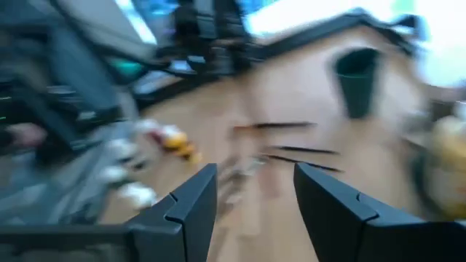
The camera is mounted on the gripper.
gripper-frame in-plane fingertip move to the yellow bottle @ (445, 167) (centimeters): right by 17.9; down by 5.1
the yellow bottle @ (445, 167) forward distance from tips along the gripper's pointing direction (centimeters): 9.3
